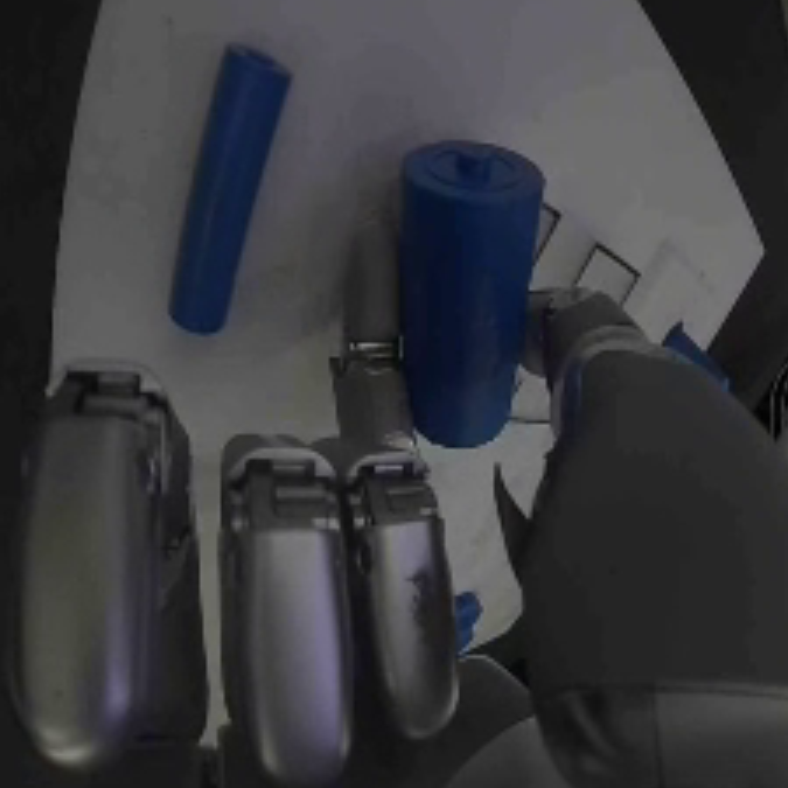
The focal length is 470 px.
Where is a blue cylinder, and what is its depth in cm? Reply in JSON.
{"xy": [250, 92], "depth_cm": 8.0}
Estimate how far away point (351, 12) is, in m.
0.093
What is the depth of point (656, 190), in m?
0.196
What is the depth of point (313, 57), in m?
0.095
